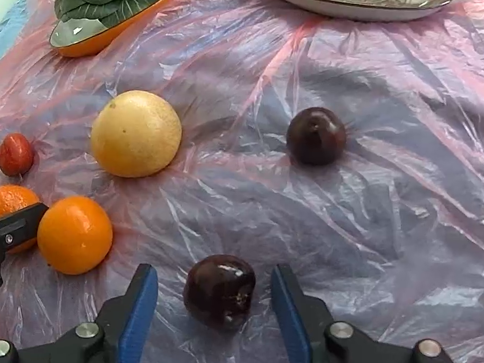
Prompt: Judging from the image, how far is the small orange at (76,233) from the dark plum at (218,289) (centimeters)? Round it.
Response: As the crow flies, the small orange at (76,233) to the dark plum at (218,289) is 8 centimeters.

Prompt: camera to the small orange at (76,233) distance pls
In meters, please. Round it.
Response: The small orange at (76,233) is at a depth of 0.14 meters.

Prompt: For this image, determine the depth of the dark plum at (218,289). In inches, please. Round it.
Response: The camera sees the dark plum at (218,289) at a depth of 4 inches.

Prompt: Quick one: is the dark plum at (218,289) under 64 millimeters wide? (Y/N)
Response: Y.

